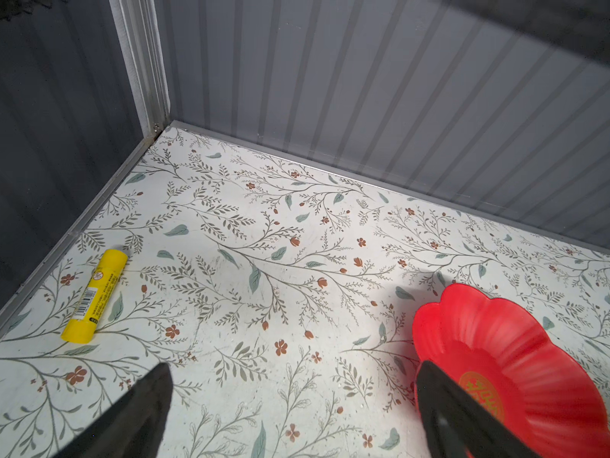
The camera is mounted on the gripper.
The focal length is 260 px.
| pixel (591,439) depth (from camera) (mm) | 308 |
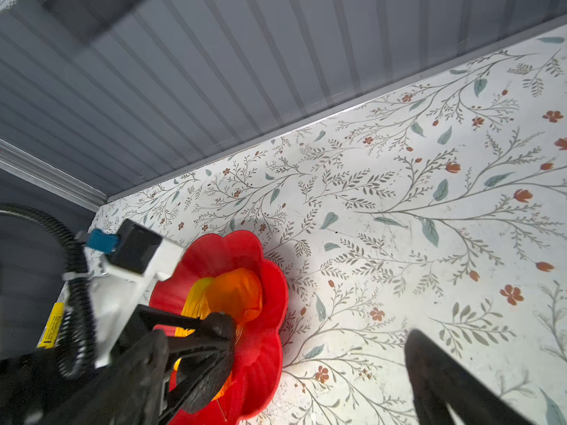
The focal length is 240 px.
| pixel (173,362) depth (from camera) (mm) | 195 |
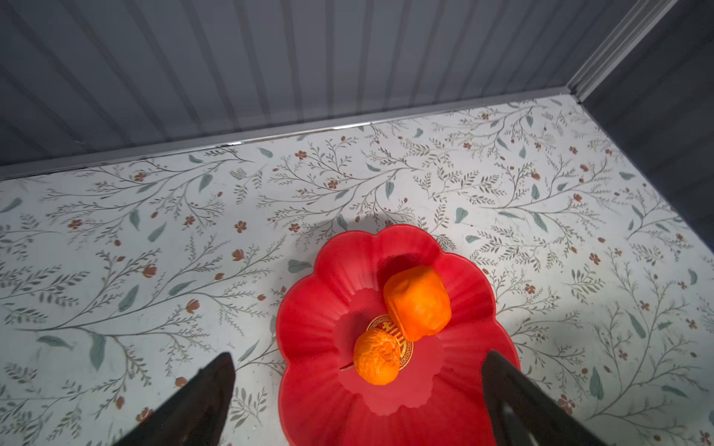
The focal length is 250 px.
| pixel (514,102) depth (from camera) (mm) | 526 |
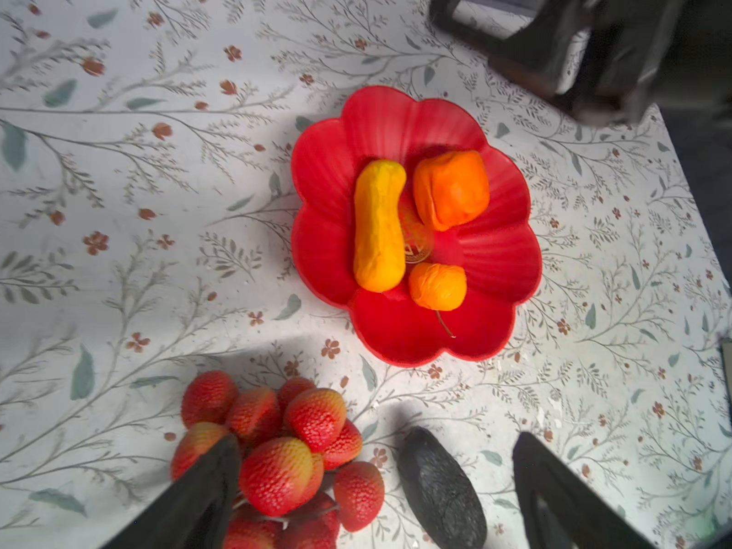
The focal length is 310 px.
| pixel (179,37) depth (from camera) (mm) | 302 |
